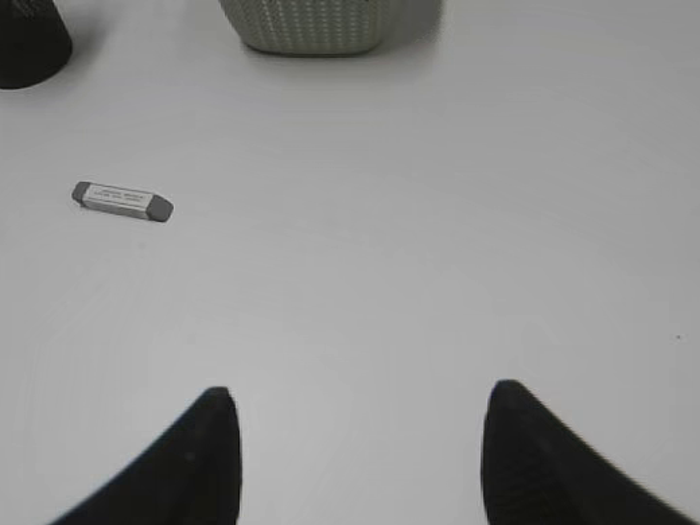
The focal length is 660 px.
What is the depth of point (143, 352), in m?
0.39
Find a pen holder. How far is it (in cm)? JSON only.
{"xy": [4, 32], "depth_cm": 48.0}
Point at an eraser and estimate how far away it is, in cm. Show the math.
Position in the image: (123, 201)
Edge pixels: (72, 194), (173, 210)
Size in pixels = √((173 - 72)² + (210 - 194)²) = 102 px
Physical size ≈ 6.7 cm
Depth = focal length × physical size / size in pixels = 660 × 6.7 / 102 = 43.4 cm
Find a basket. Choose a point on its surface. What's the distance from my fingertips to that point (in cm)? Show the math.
Where the fingertips would meet: at (363, 436), depth ≈ 12.1 cm
Basket: at (315, 24), depth ≈ 48.5 cm
Ahead = object depth - fingertip depth = 48.5 - 12.1 = 36.4 cm
Right of the fingertips ≈ -3.9 cm
Down from the fingertips ≈ -22.5 cm
Total distance = √(ahead² + right² + down²) = √(36.4² + (-3.9)² + (-22.5)²) = 43.0 cm
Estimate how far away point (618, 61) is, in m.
0.50
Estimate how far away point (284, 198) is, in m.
0.45
